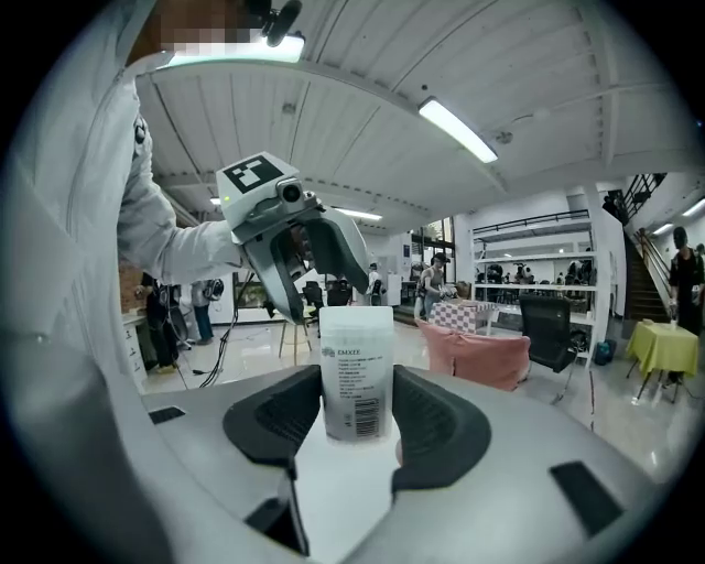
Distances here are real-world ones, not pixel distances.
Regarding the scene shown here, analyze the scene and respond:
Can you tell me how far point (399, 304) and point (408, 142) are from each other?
5021 millimetres

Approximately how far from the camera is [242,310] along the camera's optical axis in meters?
4.498

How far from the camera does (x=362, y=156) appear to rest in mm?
2257

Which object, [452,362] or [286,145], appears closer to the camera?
[452,362]

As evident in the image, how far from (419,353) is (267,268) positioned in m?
3.159

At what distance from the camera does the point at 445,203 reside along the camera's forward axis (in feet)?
12.059

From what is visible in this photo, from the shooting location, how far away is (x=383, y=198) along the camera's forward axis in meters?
3.640

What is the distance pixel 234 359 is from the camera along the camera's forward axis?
237.4 cm

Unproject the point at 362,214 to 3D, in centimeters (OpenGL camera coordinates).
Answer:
(15.6, 169.2, -375.2)

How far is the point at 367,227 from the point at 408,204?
1862 mm

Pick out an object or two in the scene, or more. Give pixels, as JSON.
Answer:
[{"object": "cotton swab container", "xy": [357, 369]}]

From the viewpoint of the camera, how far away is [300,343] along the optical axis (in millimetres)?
3132

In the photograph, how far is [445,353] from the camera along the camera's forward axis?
81.5 centimetres

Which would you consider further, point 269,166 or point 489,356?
point 489,356

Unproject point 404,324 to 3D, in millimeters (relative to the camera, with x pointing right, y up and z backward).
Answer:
(1359, -1071, -4541)

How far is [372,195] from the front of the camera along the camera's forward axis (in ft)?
11.536

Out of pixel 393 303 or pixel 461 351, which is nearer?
pixel 461 351

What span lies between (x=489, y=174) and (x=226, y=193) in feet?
11.056
